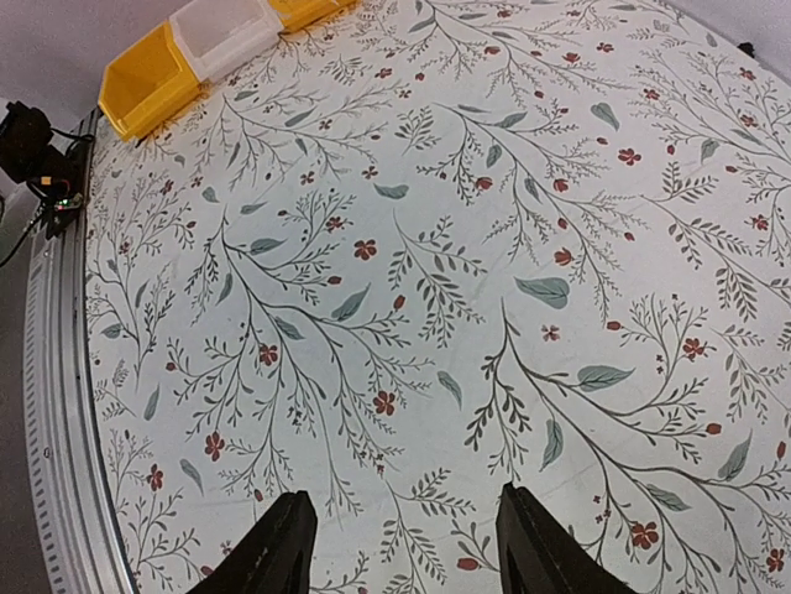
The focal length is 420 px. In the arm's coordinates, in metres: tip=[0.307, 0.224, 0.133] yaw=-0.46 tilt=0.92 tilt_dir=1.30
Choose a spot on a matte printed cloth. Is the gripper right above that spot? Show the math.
Matte printed cloth: at (460, 248)
Where the gripper would land: (460, 495)
Error right in the image ≈ 0.010 m
Error up in the image ≈ 0.148 m
Image right, in the arm's axes = (cos(yaw), sin(yaw)) = (cos(-0.46), sin(-0.46)) = (0.896, -0.444)
Image up, in the arm's axes = (-sin(yaw), cos(yaw)) = (0.444, 0.896)
Move = error right * image right + error up * image up = 0.010 * (0.896, -0.444) + 0.148 * (0.444, 0.896) = (0.075, 0.128) m
Target = tip + move = (0.307, 0.224) + (0.075, 0.128) = (0.382, 0.352) m
Length of the move = sqrt(0.075^2 + 0.128^2) = 0.148 m
Lined up (within 0.02 m)? 0.148 >= 0.02, so no
